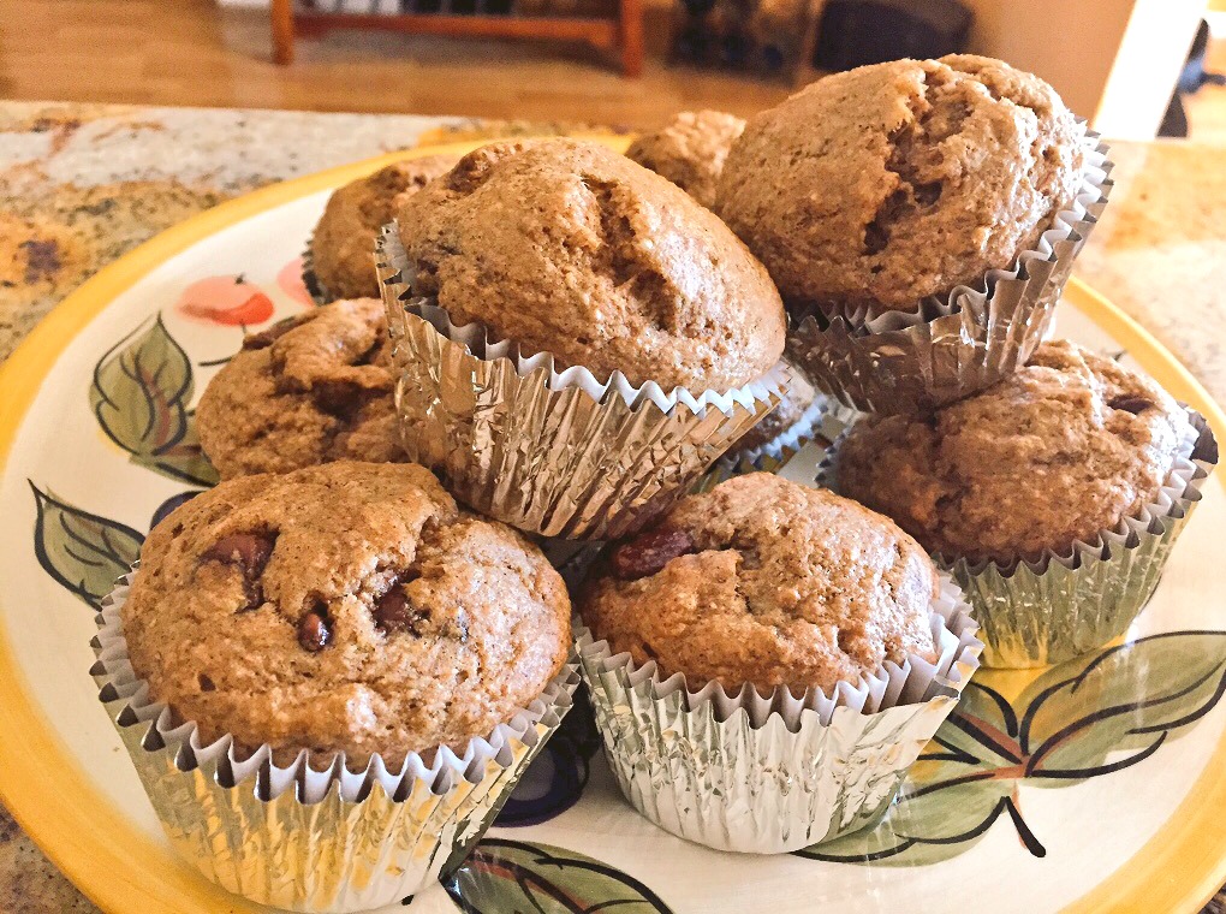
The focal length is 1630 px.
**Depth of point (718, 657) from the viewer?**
24.8 centimetres.

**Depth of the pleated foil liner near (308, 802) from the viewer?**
22.3 centimetres.

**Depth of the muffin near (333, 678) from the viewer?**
23.1 centimetres.

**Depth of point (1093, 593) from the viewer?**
28.5 centimetres.

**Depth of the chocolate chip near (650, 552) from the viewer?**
26.6 centimetres.

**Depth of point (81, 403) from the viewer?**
32.4 centimetres.

